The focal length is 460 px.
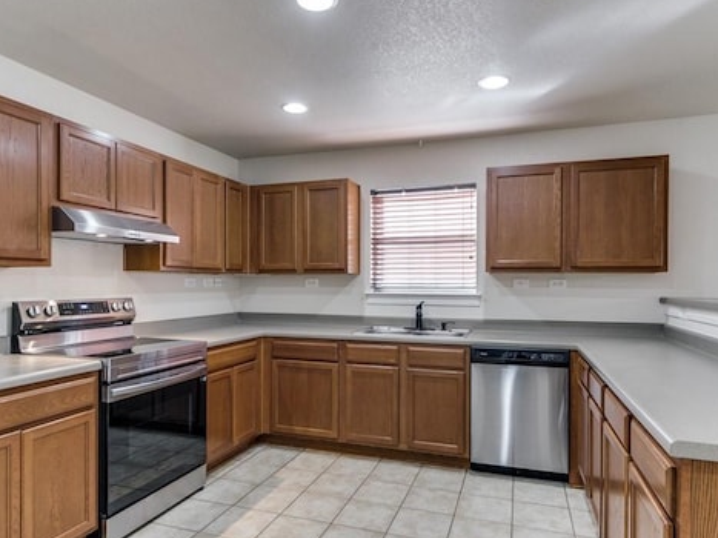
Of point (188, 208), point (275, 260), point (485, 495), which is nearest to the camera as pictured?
point (485, 495)

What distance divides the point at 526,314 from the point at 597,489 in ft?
5.23

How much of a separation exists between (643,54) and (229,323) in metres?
3.66

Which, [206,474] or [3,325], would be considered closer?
[3,325]

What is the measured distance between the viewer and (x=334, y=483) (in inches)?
120

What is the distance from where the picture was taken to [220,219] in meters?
3.84

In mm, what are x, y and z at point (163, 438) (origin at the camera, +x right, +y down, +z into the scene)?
(-1119, 976, 2624)

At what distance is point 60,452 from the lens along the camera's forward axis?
2.10 meters

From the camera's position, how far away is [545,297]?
12.1 ft

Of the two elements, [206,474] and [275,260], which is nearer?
[206,474]

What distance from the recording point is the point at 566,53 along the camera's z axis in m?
2.41

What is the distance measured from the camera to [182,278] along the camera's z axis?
380 centimetres

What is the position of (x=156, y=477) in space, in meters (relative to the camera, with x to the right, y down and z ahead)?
(-1.14, 1.17, 2.56)

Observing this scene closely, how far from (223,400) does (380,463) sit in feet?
4.09

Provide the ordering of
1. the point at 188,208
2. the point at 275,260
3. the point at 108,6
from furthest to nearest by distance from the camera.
the point at 275,260 → the point at 188,208 → the point at 108,6

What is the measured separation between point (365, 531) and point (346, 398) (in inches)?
46.5

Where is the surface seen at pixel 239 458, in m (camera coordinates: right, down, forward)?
(-0.91, 1.45, 3.48)

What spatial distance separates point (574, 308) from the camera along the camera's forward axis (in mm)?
3608

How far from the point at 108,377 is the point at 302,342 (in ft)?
5.29

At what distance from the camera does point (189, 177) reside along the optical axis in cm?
352

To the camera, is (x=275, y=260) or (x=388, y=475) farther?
(x=275, y=260)

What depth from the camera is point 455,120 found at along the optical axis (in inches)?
136

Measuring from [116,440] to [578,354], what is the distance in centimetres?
274
